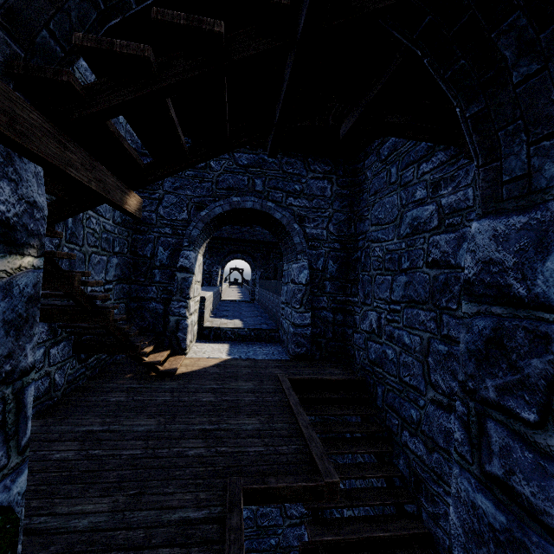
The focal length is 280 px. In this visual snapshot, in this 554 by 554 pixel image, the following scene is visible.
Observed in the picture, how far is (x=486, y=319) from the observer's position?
185cm

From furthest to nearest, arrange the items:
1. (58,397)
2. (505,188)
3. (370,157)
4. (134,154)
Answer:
(370,157)
(58,397)
(134,154)
(505,188)

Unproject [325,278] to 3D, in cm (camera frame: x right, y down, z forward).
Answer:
(141, 4, 798)

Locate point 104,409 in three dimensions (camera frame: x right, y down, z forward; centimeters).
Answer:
(-271, 207, 434)

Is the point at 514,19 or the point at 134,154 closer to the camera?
the point at 514,19

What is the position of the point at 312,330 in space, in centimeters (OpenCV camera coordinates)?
(103, 152, 792)

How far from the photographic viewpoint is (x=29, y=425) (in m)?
1.63

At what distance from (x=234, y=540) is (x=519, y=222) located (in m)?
3.15

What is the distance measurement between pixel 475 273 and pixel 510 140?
0.86 meters

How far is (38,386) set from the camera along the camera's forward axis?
404cm

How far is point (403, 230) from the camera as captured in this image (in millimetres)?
5578

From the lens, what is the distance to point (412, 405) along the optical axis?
496 centimetres

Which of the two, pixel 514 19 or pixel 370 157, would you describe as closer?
pixel 514 19

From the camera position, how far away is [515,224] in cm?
170

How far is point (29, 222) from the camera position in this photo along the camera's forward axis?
1490 mm

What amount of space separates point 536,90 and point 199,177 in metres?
7.09

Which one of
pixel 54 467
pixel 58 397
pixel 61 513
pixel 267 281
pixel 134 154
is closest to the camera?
pixel 134 154

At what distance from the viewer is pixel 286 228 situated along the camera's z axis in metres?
7.77

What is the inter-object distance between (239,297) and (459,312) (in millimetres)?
28855

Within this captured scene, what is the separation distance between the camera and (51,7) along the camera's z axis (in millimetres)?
1310

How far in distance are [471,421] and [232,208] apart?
6757mm

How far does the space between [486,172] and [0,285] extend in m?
2.91

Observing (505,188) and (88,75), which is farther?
(88,75)
